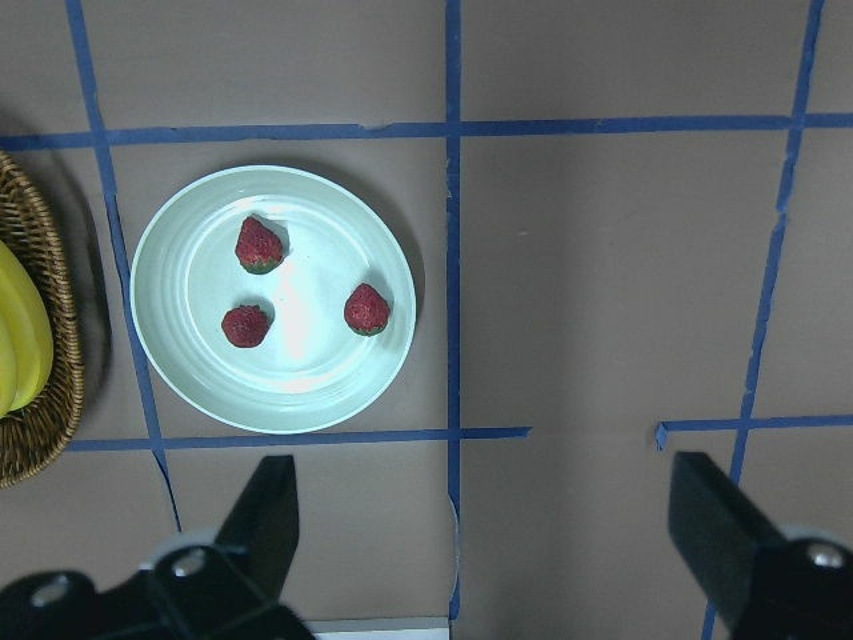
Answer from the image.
How far must I push the gripper forward so the fingertips line up with the plate seen at (312, 374)? -> 303 mm
Are you pointing at the red strawberry seen at (365, 310) closely enough that the miss is under 50 mm? -> nope
Moving forward 200 mm along where it's aimed, does the hand stay short of the red strawberry seen at (365, 310)? -> yep
